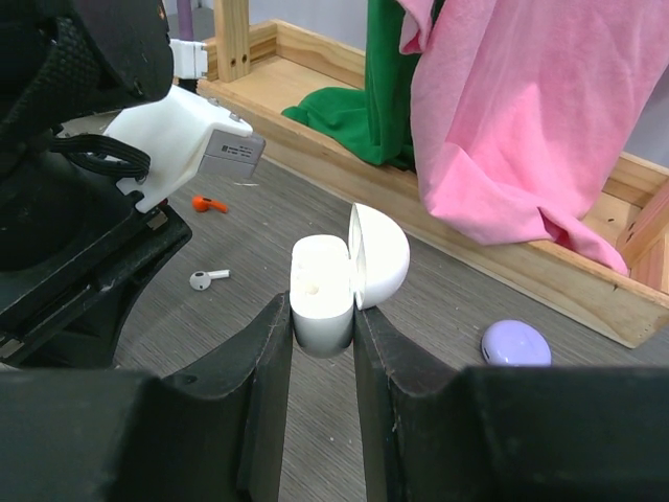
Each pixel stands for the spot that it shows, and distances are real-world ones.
A straight line from the spot at pixel (616, 303) to the spot at pixel (182, 222) would be 32.3 cm long.
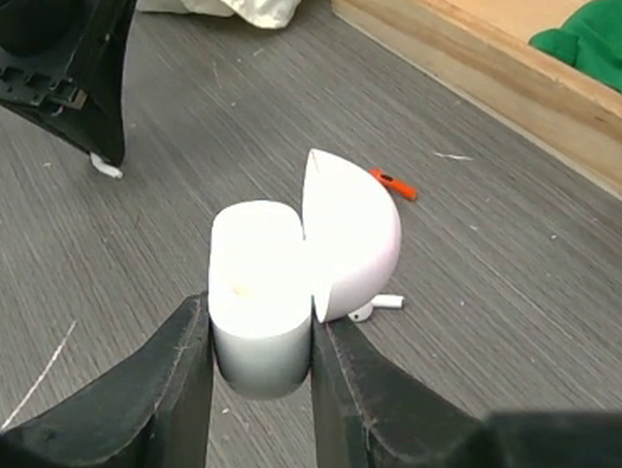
A straight line from the spot at pixel (493, 281) to the spot at pixel (431, 214) would be 5.7 cm long.
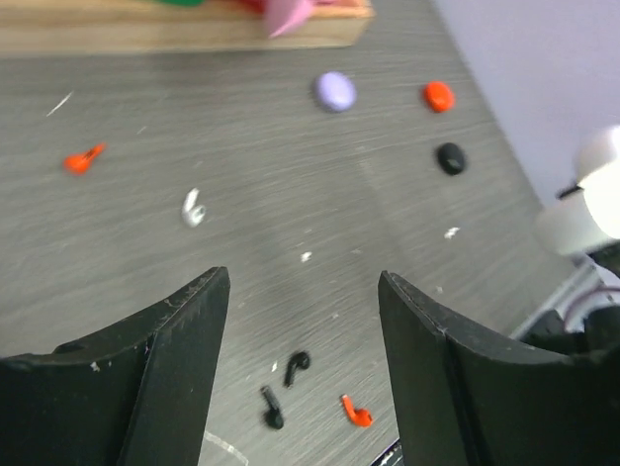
A straight line from the spot at pixel (494, 217) to the spot at pixel (571, 155) would be 22.0 cm long.
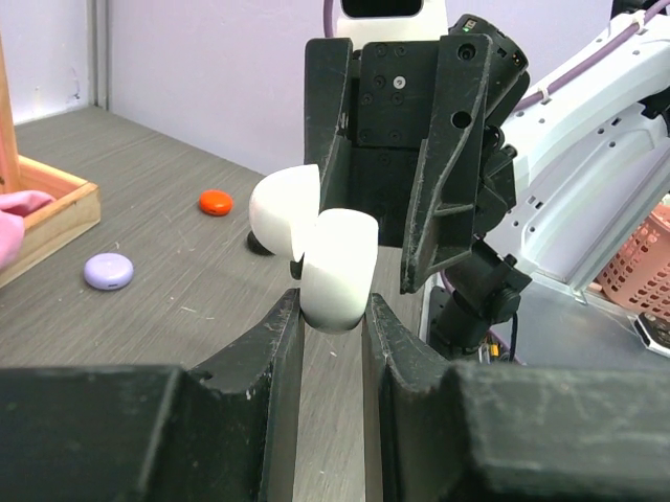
A straight line from the spot at pixel (19, 301) to the spot at pixel (53, 128) would be 41.8 cm long.
